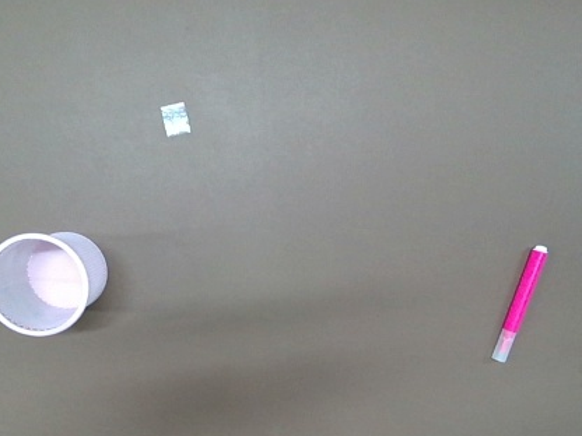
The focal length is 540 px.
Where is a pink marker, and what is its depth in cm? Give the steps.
Pixel: (536, 260)
Endpoints: (498, 361), (542, 246)
Size in pixels = √((542 - 498)² + (361 - 246)²) = 123 px
Real size ≈ 13.3 cm
Depth = focal length × real size / size in pixels = 540 × 13.3 / 123 = 58.4 cm
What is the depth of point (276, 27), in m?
0.526
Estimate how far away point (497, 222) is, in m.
0.574
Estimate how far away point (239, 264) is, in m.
0.568
